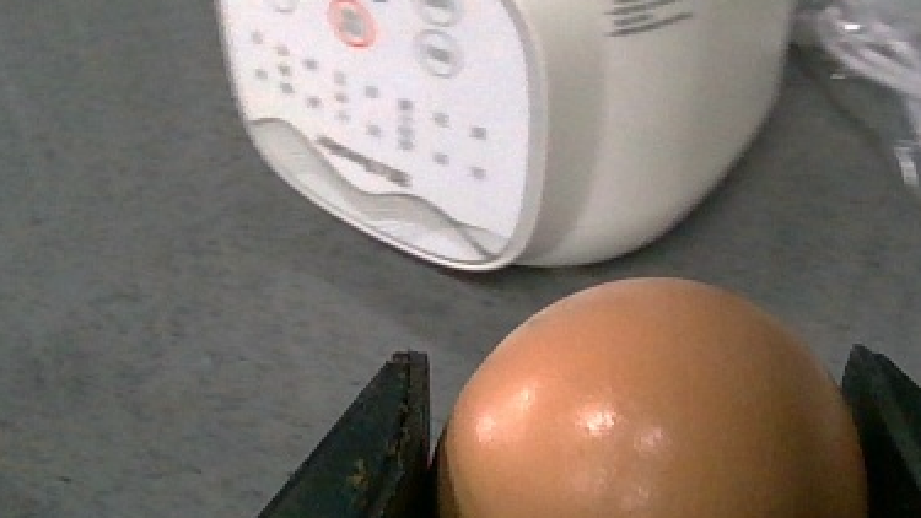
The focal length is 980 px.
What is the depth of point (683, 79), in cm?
33.8
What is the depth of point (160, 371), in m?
0.36
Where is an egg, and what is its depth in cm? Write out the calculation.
Pixel: (647, 470)
Opposite edges: (438, 511), (865, 511)
Apparent size = 865 − 438 = 427 px
Real size ≈ 3.7 cm
Distance = focal length × real size ÷ apparent size = 980 × 3.7 ÷ 427 = 8.5 cm
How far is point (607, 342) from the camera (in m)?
0.09
